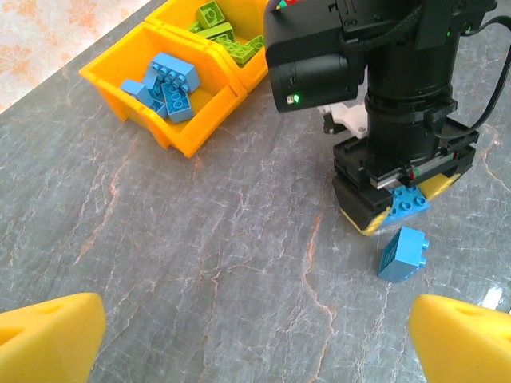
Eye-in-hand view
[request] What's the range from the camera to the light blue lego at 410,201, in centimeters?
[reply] I'd say 31.3 cm.
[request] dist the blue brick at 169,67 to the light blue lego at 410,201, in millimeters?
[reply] 335 mm
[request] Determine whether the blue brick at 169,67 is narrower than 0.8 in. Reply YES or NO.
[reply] NO
